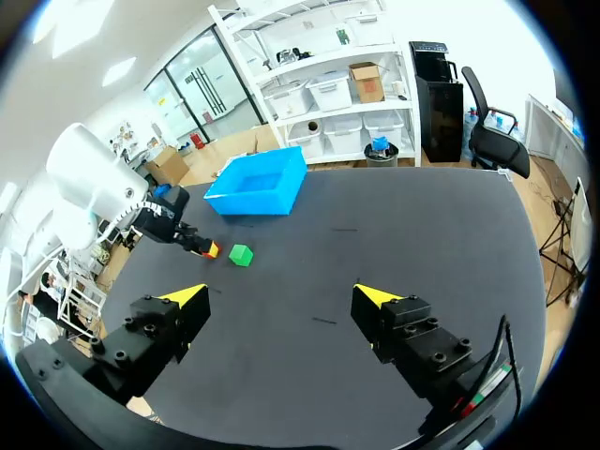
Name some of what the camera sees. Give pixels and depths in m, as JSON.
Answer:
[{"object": "blue box", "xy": [258, 199], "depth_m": 0.406}, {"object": "green cube", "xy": [241, 254], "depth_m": 0.352}]

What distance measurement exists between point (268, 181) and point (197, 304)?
46.9 centimetres

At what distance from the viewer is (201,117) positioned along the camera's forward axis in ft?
11.60

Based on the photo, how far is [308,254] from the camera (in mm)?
334

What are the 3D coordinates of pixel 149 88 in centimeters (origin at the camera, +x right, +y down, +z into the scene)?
(-335.9, -315.0, 308.7)

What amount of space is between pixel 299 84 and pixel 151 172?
3.18 meters

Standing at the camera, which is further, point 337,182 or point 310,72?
point 310,72

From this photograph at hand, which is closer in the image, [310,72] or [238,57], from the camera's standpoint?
[238,57]

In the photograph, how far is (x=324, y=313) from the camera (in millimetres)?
254

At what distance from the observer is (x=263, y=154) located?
1.670 ft

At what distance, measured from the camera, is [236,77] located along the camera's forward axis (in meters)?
2.74

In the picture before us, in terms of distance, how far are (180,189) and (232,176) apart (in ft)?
0.77

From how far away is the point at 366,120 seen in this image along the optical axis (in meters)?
1.36

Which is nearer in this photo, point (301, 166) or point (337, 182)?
point (337, 182)

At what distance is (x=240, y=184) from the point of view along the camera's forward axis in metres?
0.58

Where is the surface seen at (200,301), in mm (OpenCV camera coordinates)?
(-48, 45, 94)

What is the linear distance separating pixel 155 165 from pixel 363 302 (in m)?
3.68

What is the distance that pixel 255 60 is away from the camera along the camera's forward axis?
2.18 metres
